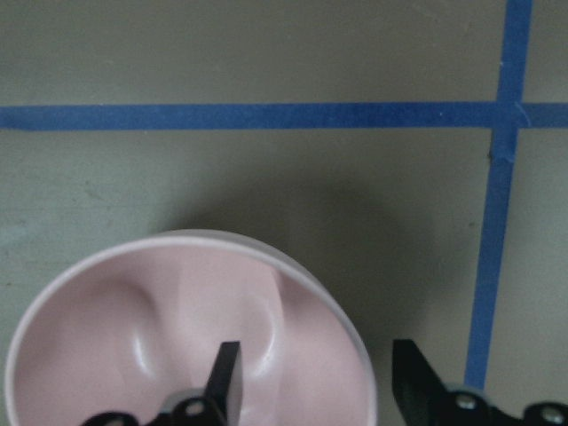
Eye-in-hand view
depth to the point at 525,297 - 18.2cm.
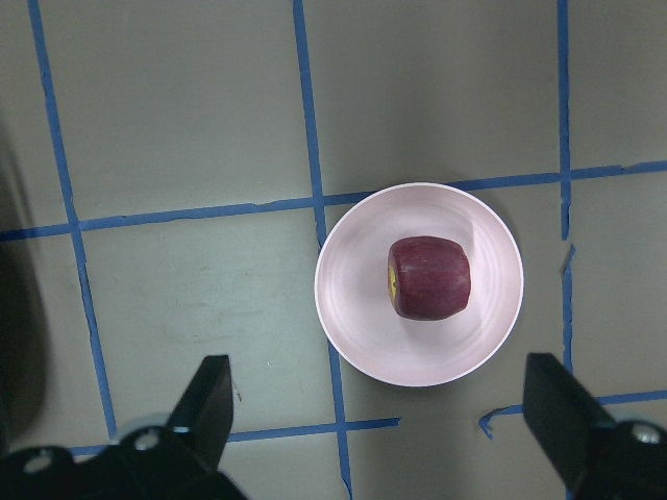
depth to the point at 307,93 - 45.8cm.
